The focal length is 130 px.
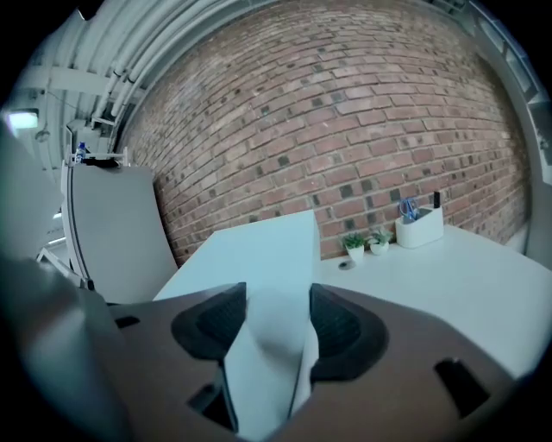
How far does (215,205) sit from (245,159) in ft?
0.872

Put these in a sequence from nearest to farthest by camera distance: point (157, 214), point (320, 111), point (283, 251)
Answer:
point (283, 251) < point (320, 111) < point (157, 214)

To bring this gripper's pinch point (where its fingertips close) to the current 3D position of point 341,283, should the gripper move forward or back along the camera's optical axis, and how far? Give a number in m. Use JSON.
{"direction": "forward", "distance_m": 0.214}

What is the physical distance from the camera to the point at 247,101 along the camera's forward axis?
1.494ft

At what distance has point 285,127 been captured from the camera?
1.450 feet

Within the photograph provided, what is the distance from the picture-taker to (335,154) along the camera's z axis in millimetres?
416

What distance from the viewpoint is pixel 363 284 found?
0.282 meters

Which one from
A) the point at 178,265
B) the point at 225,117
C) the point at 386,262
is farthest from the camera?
the point at 178,265

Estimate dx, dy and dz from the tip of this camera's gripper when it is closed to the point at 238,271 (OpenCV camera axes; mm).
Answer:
(-33, -1, 18)

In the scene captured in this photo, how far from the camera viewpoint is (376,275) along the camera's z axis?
288 millimetres

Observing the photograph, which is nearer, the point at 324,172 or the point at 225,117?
the point at 324,172

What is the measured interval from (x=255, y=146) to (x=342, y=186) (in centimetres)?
37.4

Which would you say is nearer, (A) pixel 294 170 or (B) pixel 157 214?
(A) pixel 294 170

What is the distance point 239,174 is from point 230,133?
204 millimetres

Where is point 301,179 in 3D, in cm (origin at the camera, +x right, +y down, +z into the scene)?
(8.7, -15.2, 46.7)

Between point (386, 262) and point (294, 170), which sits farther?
point (294, 170)

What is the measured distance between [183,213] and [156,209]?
0.209 m

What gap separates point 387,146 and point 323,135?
0.247 m

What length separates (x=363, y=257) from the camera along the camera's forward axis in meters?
0.393

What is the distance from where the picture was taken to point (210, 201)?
0.602m

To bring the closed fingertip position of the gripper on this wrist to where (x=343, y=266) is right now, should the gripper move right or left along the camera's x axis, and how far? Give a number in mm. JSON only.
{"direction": "right", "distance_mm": 226}

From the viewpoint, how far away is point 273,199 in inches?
20.07

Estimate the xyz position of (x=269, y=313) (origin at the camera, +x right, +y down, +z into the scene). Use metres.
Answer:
(-0.006, 0.071, 0.088)

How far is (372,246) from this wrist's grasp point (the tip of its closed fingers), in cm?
42.0

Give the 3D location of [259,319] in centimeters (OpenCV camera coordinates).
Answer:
(-1.4, 7.6, 8.6)

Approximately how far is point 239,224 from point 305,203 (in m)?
0.306

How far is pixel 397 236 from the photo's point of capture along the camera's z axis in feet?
1.226
